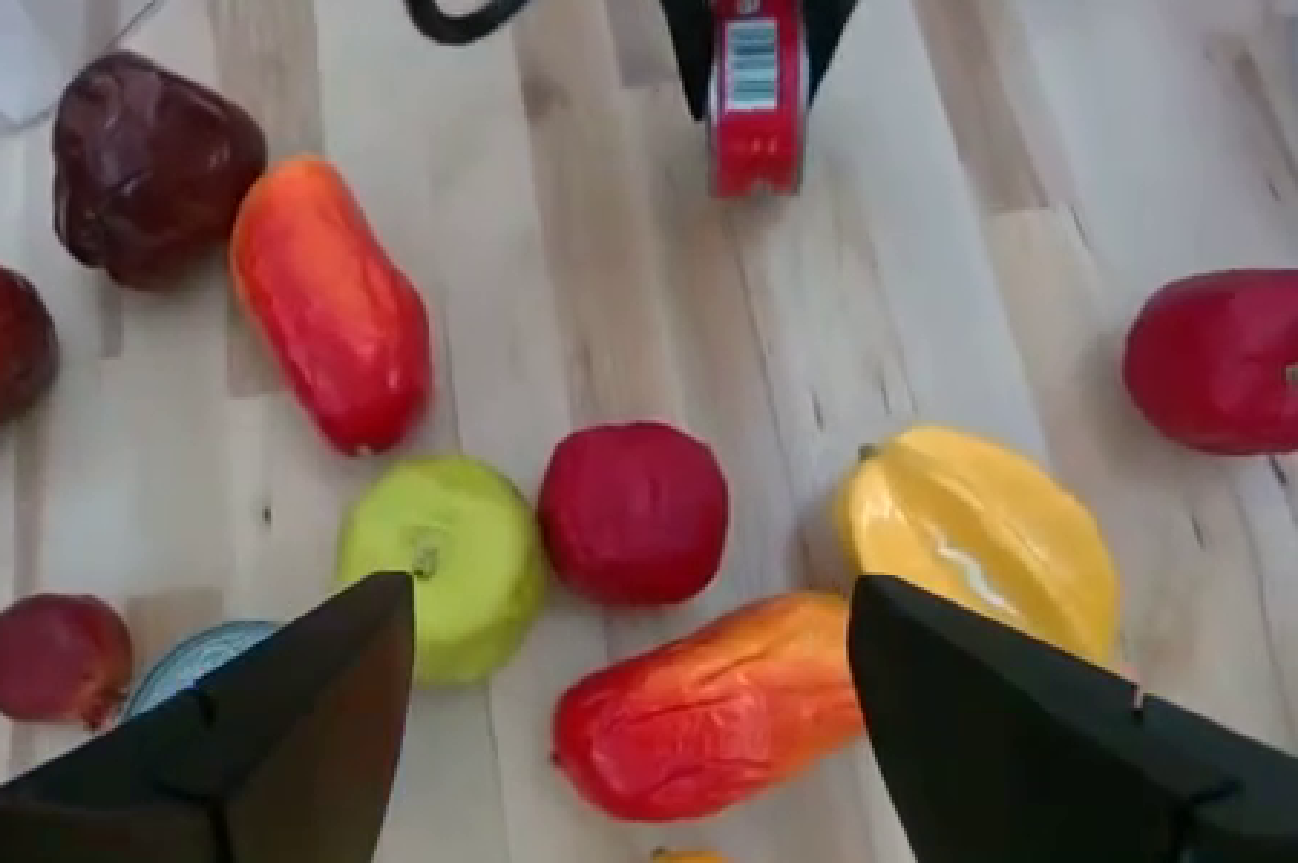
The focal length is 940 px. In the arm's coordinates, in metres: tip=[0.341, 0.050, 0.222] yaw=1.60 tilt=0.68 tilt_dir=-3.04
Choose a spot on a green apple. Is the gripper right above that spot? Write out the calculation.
Green apple: at (438, 565)
Spot straight below the gripper: (614, 703)
Error right in the picture: about -0.054 m
Error up in the picture: about 0.041 m
Picture right, in the arm's axes = (cos(yaw), sin(yaw)) = (cos(1.60), sin(1.60)) = (-0.029, 1.000)
Picture up, in the arm's axes = (-sin(yaw), cos(yaw)) = (-1.000, -0.029)
Move = error right * picture right + error up * picture up = -0.054 * (-0.029, 1.000) + 0.041 * (-1.000, -0.029) = (-0.039, -0.055) m
New position = tip + move = (0.341, 0.050) + (-0.039, -0.055) = (0.302, -0.005) m
Length of the move = sqrt((-0.039)^2 + (-0.055)^2) = 0.067 m
Lined up (within 0.02 m)? 0.067 >= 0.02, so no
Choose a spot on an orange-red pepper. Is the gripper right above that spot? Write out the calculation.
Orange-red pepper: at (712, 700)
Spot straight below the gripper: (614, 703)
Error right in the picture: about 0.029 m
Error up in the picture: about 0.000 m
Picture right, in the arm's axes = (cos(yaw), sin(yaw)) = (cos(1.60), sin(1.60)) = (-0.029, 1.000)
Picture up, in the arm's axes = (-sin(yaw), cos(yaw)) = (-1.000, -0.029)
Move = error right * picture right + error up * picture up = 0.029 * (-0.029, 1.000) + 0.000 * (-1.000, -0.029) = (-0.001, 0.029) m
New position = tip + move = (0.341, 0.050) + (-0.001, 0.029) = (0.340, 0.079) m
Length of the move = sqrt((-0.001)^2 + 0.029^2) = 0.029 m
Lined up (within 0.02 m)? 0.029 >= 0.02, so no
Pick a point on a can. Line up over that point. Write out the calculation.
Can: at (755, 73)
Spot straight below the gripper: (614, 703)
Error right in the picture: about 0.050 m
Error up in the picture: about 0.200 m
Picture right, in the arm's axes = (cos(yaw), sin(yaw)) = (cos(1.60), sin(1.60)) = (-0.029, 1.000)
Picture up, in the arm's axes = (-sin(yaw), cos(yaw)) = (-1.000, -0.029)
Move = error right * picture right + error up * picture up = 0.050 * (-0.029, 1.000) + 0.200 * (-1.000, -0.029) = (-0.201, 0.044) m
New position = tip + move = (0.341, 0.050) + (-0.201, 0.044) = (0.140, 0.094) m
Length of the move = sqrt((-0.201)^2 + 0.044^2) = 0.206 m
Lined up before moving (within 0.02 m)? 0.206 >= 0.02, so no
